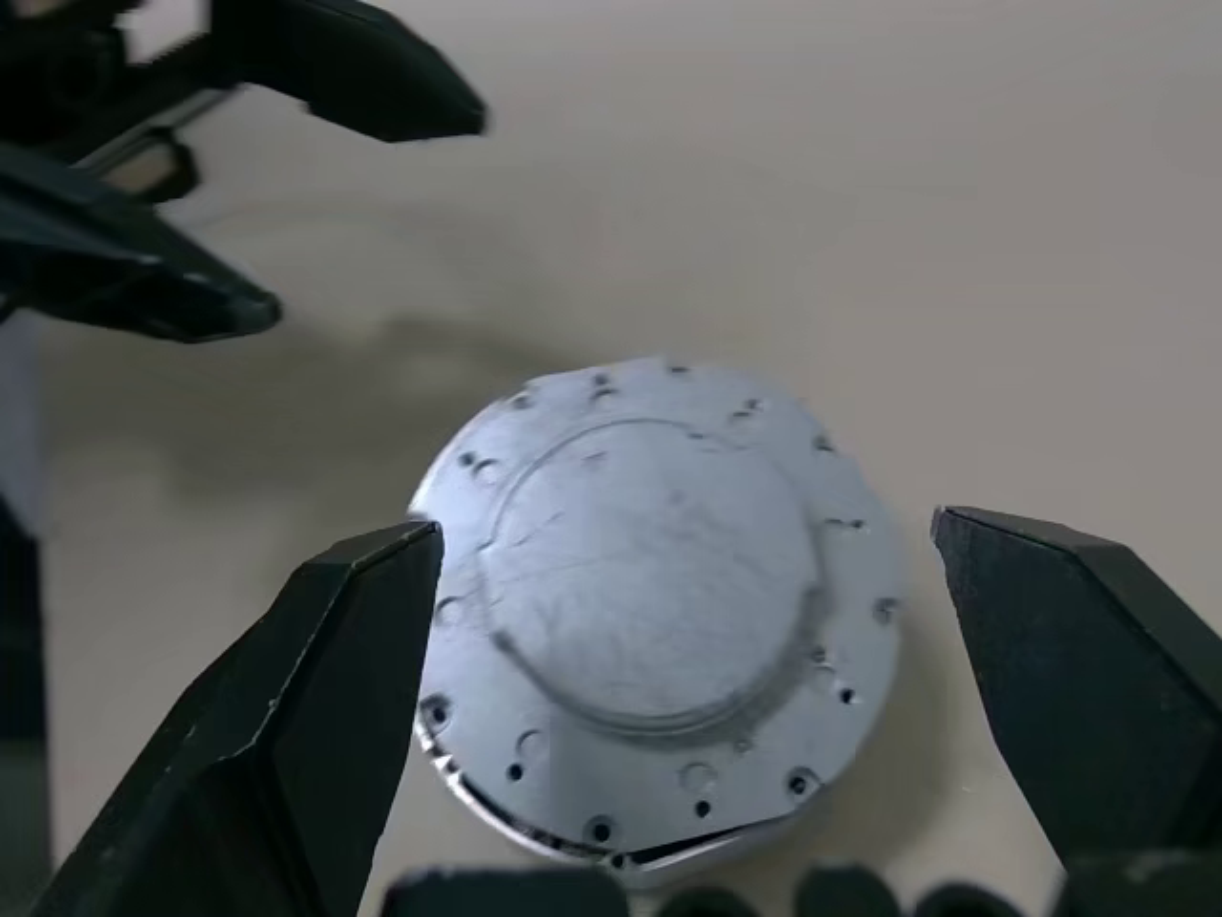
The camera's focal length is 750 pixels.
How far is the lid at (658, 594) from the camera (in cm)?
13.4
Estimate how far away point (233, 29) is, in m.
0.164
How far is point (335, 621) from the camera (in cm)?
6.9
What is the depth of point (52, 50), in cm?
14.7
